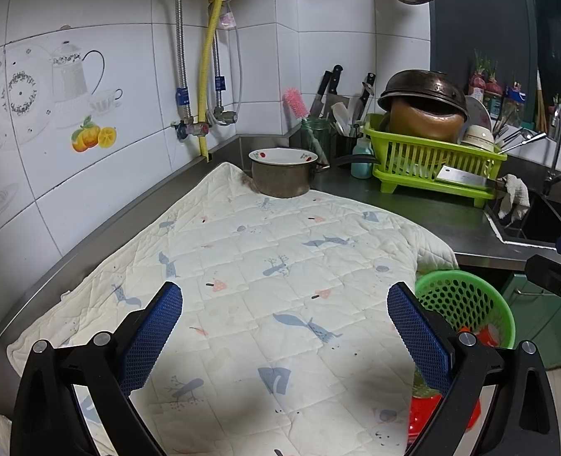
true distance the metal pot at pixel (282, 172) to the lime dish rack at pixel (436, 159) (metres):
0.406
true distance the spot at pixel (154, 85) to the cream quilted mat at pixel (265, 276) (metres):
0.449
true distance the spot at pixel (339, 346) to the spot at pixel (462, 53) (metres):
1.081
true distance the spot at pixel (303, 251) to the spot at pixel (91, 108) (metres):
0.470
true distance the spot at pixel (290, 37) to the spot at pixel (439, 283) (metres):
0.834
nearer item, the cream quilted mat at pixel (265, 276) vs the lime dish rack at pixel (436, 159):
cream quilted mat
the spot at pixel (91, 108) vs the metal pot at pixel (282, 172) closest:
spot at pixel (91, 108)
